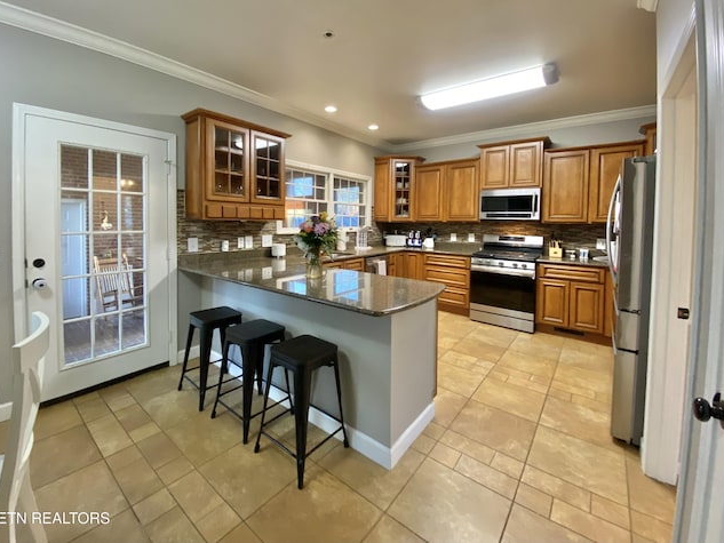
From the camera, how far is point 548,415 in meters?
2.39

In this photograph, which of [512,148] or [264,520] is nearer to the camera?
[264,520]

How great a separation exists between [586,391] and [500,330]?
151 centimetres

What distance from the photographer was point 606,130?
4086mm

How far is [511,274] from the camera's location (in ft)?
13.8

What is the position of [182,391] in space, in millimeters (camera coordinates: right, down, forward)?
(-1430, 958, 2645)

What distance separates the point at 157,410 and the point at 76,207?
1.62m

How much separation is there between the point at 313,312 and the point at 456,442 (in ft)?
3.99

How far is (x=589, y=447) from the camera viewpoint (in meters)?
2.05

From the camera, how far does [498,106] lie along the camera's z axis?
3846 mm

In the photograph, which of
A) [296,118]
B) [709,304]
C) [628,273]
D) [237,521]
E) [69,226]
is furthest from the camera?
[296,118]

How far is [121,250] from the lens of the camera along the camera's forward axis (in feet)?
8.98

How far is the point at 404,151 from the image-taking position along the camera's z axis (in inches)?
229

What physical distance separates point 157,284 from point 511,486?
3.06m

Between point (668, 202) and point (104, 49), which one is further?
point (104, 49)

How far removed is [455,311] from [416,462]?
3.27 metres

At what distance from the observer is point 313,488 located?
1.70 meters

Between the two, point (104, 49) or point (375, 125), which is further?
point (375, 125)

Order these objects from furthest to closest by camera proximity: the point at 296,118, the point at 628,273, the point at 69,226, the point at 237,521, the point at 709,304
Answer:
the point at 296,118 → the point at 69,226 → the point at 628,273 → the point at 237,521 → the point at 709,304

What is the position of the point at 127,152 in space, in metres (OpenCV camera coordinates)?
(-1.90, -0.96, 2.69)

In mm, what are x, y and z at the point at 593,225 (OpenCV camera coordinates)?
(2968, -587, 4266)

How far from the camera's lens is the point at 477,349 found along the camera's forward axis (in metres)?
3.60

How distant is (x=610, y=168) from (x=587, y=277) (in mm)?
1304
